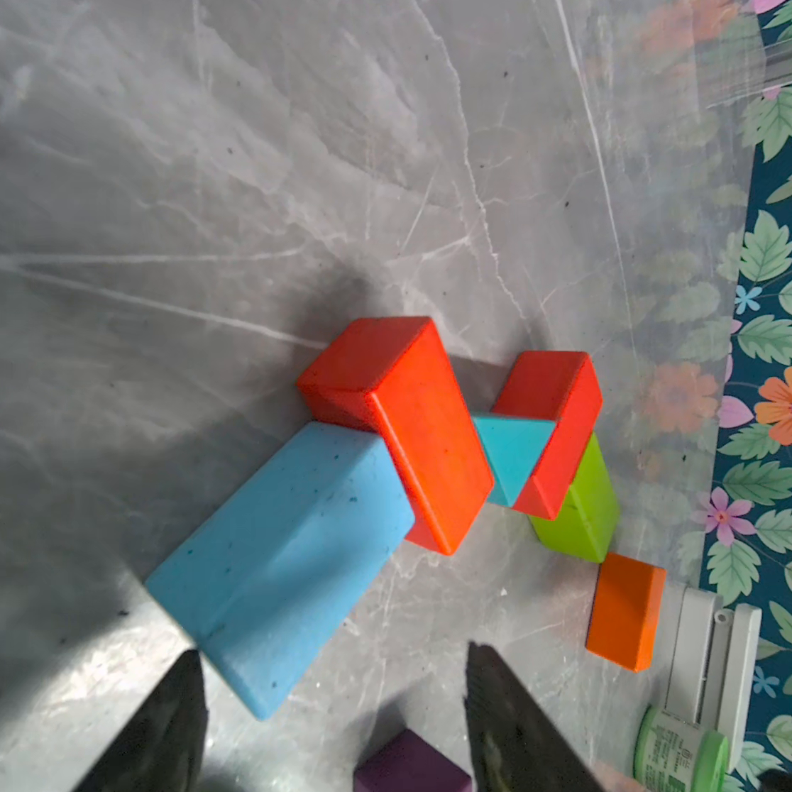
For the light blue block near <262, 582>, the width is 1.5 inches.
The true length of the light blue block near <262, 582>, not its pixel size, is 2.2 inches.
